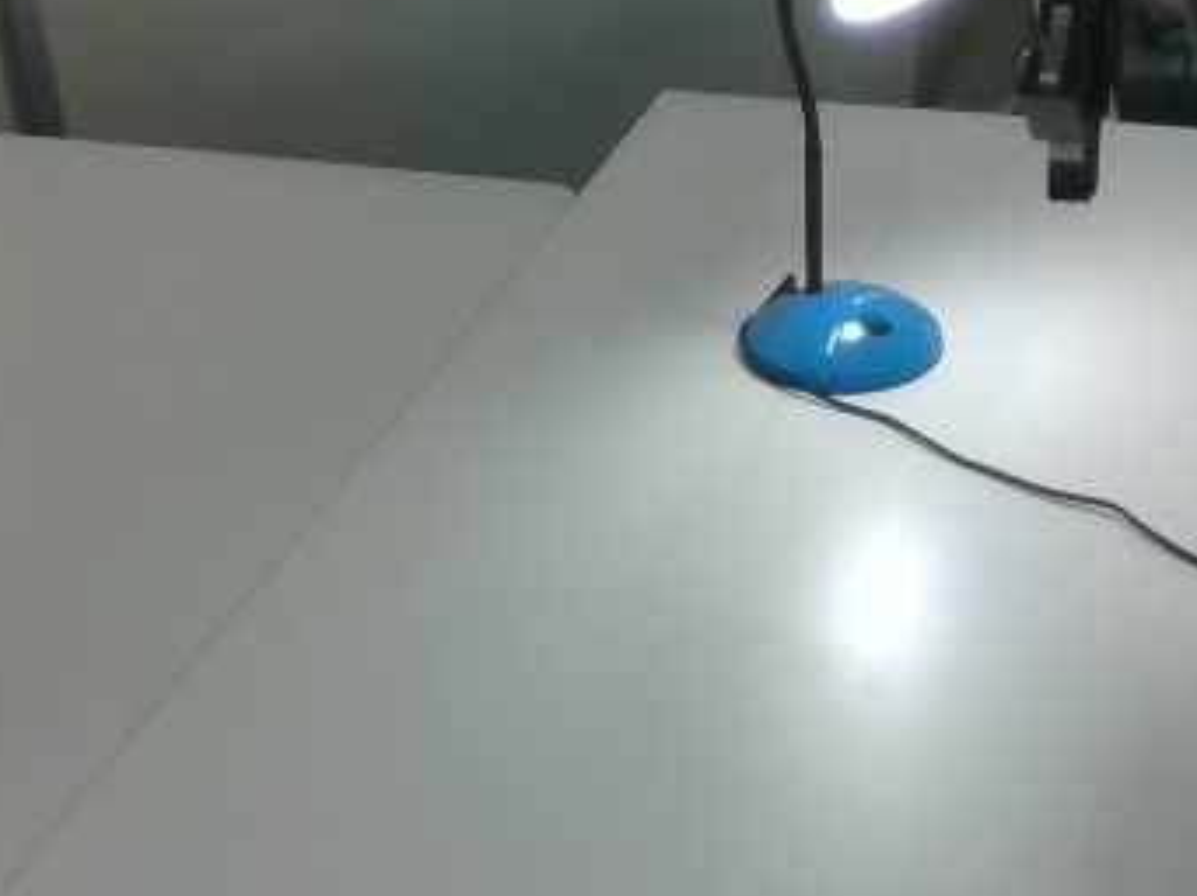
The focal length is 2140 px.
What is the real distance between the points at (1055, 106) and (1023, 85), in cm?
1.9
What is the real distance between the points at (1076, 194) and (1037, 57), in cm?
7.4
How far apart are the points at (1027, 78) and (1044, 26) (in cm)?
2.5
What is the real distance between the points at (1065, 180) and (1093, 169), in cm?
1.5
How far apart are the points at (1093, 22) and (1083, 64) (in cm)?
1.9
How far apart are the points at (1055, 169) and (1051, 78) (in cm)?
8.3
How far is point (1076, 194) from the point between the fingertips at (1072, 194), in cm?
1.7
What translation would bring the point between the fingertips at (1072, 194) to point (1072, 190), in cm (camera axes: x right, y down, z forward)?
-0.4, 0.2, -1.7
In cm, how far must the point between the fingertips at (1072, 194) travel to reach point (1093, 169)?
2.1
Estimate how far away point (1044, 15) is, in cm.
95.9
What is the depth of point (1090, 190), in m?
1.043
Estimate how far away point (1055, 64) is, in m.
0.960
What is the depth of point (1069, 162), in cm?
103.0
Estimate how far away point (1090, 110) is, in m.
1.007
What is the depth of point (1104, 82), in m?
0.994
